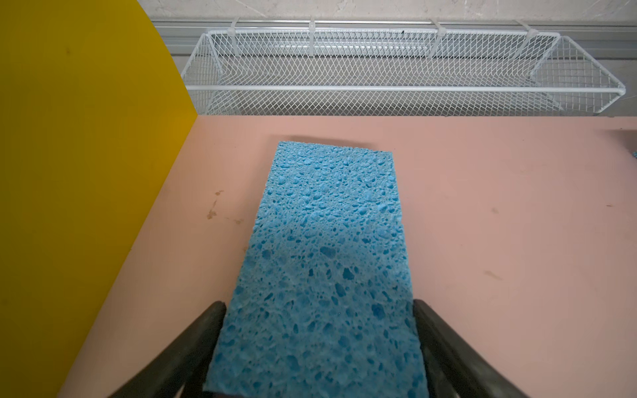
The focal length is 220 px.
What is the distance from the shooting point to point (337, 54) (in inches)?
11.18

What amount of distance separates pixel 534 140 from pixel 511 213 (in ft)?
0.27

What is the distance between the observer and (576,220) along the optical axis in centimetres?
13.2

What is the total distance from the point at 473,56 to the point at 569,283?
0.28 metres

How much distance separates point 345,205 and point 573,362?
0.11 m

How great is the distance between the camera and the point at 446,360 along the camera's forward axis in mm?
68

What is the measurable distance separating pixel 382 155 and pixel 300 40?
0.21 metres

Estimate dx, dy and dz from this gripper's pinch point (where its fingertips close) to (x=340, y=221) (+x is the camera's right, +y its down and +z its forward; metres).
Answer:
(0.011, -0.037, 0.012)

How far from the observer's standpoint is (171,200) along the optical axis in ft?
0.44

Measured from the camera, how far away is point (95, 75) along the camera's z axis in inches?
3.88

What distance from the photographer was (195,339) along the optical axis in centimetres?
7.2

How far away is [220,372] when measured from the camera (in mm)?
69

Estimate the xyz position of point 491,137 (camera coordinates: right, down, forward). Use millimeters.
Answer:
(135, -37, 175)

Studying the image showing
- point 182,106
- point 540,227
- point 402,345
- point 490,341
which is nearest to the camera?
point 402,345

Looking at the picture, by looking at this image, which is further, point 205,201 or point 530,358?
point 205,201

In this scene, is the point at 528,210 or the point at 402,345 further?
the point at 528,210

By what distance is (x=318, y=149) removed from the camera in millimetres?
142

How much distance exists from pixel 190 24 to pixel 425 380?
369mm

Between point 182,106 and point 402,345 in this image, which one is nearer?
point 402,345

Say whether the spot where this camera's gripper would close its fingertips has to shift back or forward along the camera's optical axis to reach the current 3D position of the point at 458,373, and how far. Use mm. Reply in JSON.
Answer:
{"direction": "back", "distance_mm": 31}

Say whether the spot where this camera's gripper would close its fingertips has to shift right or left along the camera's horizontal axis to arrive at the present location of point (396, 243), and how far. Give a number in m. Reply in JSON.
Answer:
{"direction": "right", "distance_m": 0.036}

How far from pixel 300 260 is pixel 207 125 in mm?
140

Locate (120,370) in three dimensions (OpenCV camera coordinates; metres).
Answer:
(-0.078, 0.067, 0.088)

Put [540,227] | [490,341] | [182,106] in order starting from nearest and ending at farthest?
[490,341], [540,227], [182,106]

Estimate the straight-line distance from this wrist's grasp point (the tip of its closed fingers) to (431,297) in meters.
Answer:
0.06

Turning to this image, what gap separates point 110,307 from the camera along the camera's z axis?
0.330 ft

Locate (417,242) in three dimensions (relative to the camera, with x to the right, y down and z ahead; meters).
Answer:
(0.054, 0.027, 0.122)
